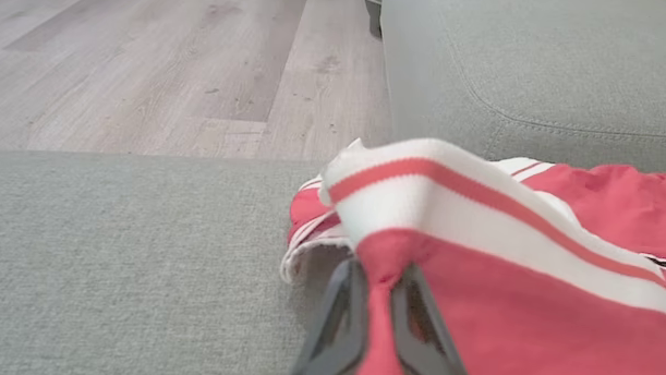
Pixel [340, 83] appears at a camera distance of 137.6 cm.
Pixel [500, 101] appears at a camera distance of 51.9 cm.
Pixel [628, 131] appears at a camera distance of 48.3 cm.
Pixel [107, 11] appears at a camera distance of 173.8 cm.
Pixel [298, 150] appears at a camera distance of 108.5 cm.
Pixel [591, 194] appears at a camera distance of 29.4 cm.
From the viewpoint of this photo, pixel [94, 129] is 111.4 cm away.
